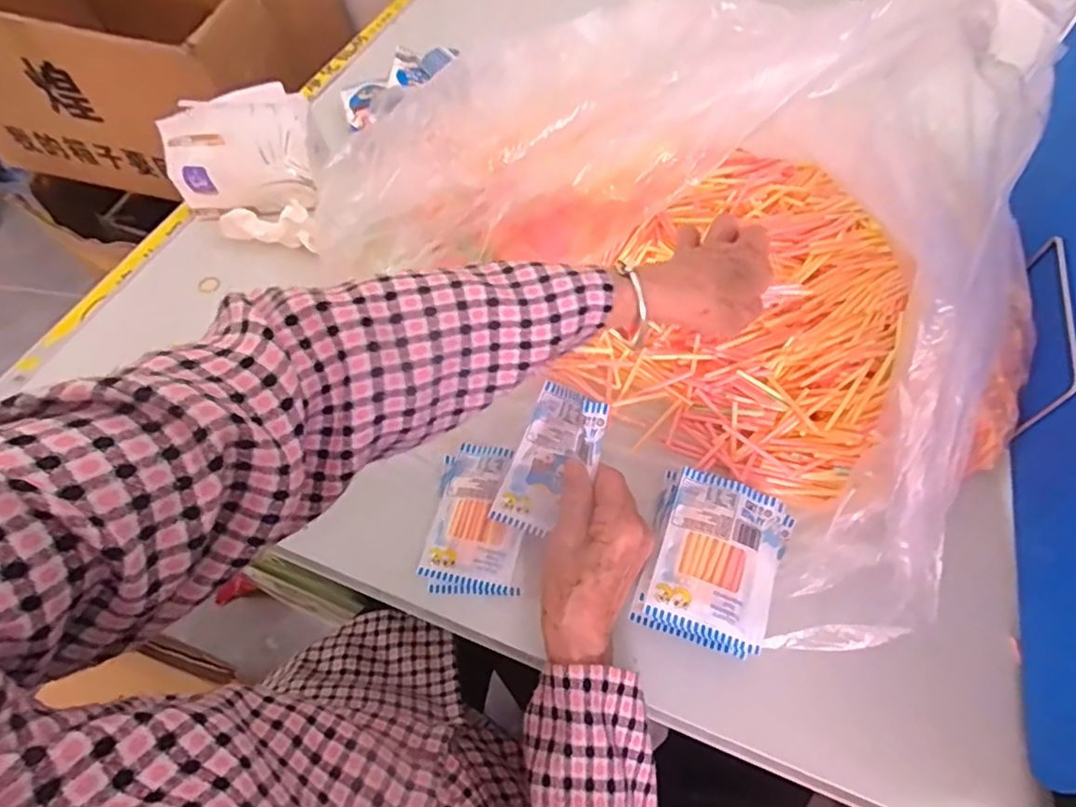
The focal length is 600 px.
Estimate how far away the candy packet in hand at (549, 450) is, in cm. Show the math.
Edge pixels: (583, 396), (525, 531)
True size ≈ 9.9 cm
Size in the image = √((583 − 525)² + (531 − 396)²) = 147 px
Depth = focal length × true size ÷ size in the image = 600 × 9.9 ÷ 147 = 40.4 cm
